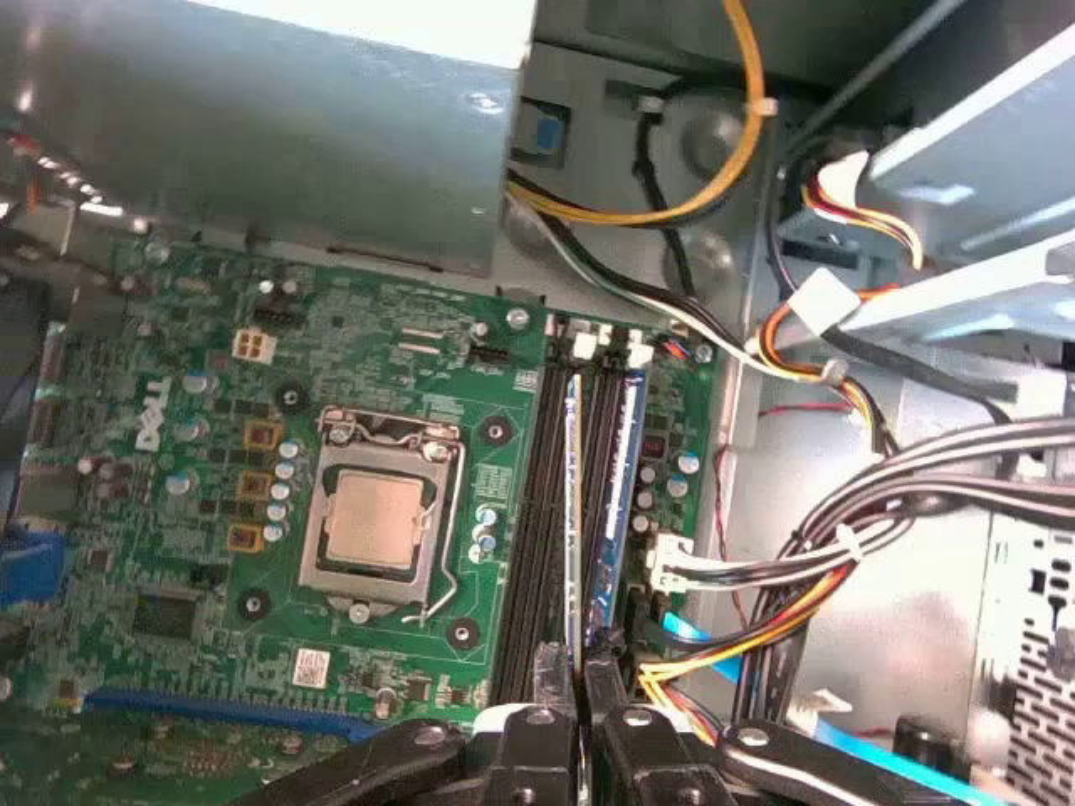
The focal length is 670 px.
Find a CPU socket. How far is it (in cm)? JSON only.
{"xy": [390, 471], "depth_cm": 24.2}
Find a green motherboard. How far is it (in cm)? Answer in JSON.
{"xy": [225, 415], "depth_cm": 24.1}
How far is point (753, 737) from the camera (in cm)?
10.1
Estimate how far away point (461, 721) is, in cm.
24.2
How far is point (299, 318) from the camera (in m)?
0.24
